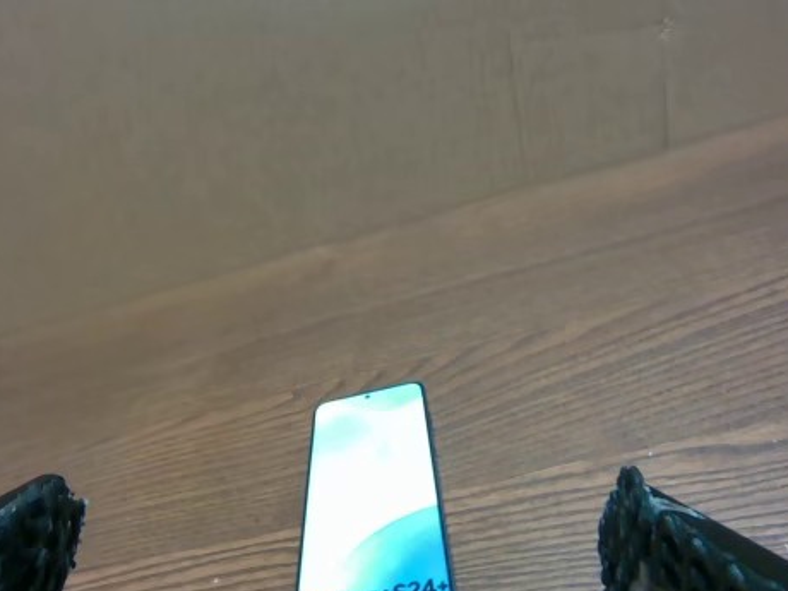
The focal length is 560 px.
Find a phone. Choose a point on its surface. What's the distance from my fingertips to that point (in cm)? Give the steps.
Where the fingertips would meet: at (342, 506), depth ≈ 9.5 cm
Phone: at (374, 571), depth ≈ 25.8 cm
Ahead = object depth − fingertip depth = 25.8 − 9.5 = 16.3 cm
Right of the fingertips ≈ 1.3 cm
Down from the fingertips ≈ 8.8 cm
Straight-line distance = √(ahead² + right² + down²) = √(16.3² + 1.3² + 8.8²) = 18.6 cm
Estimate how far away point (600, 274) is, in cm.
42.2
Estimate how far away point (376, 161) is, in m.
0.585
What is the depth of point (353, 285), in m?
0.526
